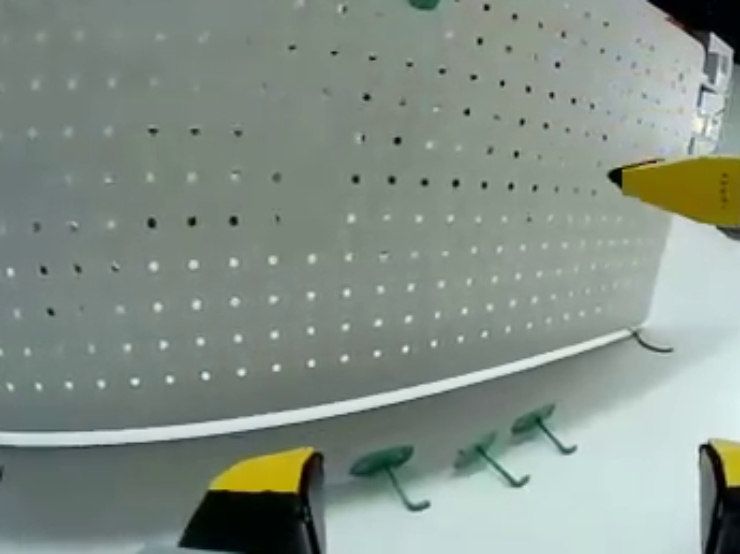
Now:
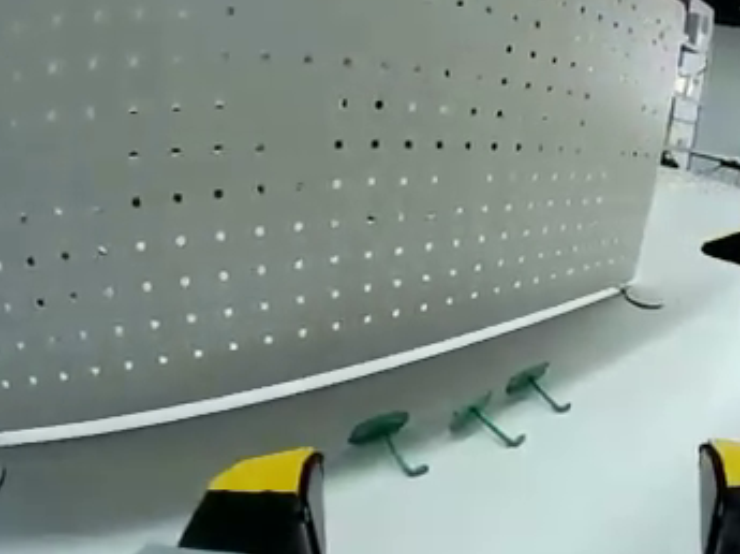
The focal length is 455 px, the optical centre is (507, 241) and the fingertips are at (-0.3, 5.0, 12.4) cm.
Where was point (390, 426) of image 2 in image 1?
[393, 459]
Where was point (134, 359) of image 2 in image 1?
[140, 376]
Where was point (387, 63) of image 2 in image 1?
[406, 100]
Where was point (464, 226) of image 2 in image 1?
[478, 265]
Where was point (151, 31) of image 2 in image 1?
[171, 53]
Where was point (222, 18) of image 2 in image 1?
[241, 45]
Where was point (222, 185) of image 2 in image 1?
[237, 213]
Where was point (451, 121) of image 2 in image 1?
[468, 160]
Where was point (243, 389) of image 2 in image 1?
[248, 414]
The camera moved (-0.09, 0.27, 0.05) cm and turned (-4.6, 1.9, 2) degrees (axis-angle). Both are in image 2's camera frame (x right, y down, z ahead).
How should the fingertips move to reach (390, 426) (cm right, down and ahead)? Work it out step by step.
Match in image 1: (393, 459)
Lens distortion: too large to triangulate
Estimated depth ≈ 27.9 cm
Right of the camera ≈ -7.8 cm
Down from the camera ≈ 12.3 cm
From the fingertips = (right, down, depth) − fingertips = (-7.8, 12.3, 27.9) − (-0.3, 5.0, 12.4) = (-7.5, 7.3, 15.5) cm
Would closing now pinch that exact spot? no
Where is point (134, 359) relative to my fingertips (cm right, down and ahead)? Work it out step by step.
Match in image 1: (140, 376)
Lens distortion: too large to triangulate
Estimated depth ≈ 20.7 cm
Right of the camera ≈ -23.6 cm
Down from the camera ≈ 7.4 cm
From the fingertips = (right, down, depth) − fingertips = (-23.6, 7.4, 20.7) − (-0.3, 5.0, 12.4) = (-23.3, 2.4, 8.3) cm
Would closing now pinch that exact spot? no
